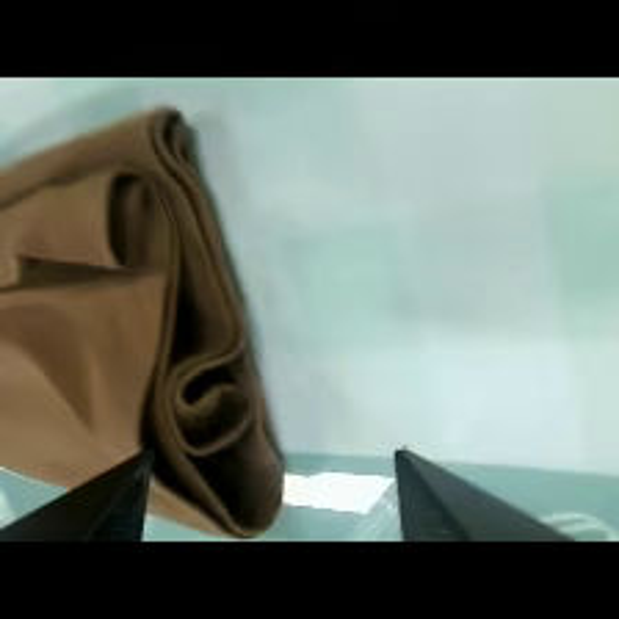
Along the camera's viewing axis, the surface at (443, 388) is 20.7 cm out.
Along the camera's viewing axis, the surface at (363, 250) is 19.8 cm out.
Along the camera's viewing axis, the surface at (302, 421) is 25.0 cm out.
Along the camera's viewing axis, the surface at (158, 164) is 21.0 cm out.
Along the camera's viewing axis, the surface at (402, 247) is 19.0 cm out.
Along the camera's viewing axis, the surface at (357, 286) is 20.6 cm out.
